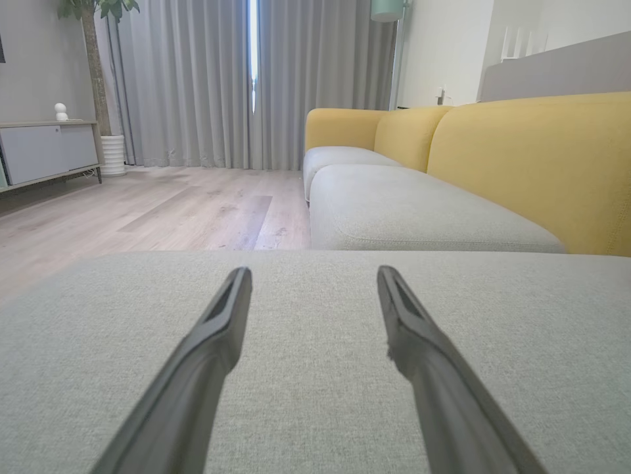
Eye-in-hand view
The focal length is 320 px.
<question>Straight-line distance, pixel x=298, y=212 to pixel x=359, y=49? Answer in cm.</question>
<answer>230.3 centimeters</answer>
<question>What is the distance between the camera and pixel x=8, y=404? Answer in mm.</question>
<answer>208 millimeters</answer>
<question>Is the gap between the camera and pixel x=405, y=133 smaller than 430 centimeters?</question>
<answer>yep</answer>
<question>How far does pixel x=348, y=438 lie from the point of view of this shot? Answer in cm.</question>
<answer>19.7 centimeters</answer>
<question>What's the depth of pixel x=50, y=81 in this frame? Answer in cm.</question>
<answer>244.7 centimeters</answer>
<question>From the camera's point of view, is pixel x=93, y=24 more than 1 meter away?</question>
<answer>yep</answer>
